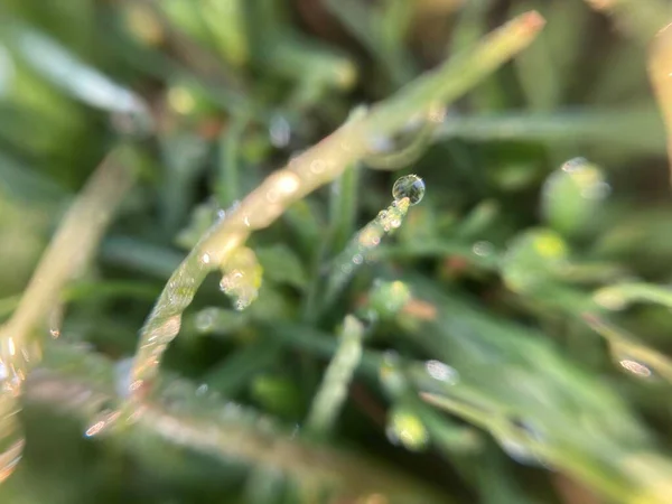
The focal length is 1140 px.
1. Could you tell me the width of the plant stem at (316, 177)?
0.3 cm
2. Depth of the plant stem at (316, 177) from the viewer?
8.3 cm
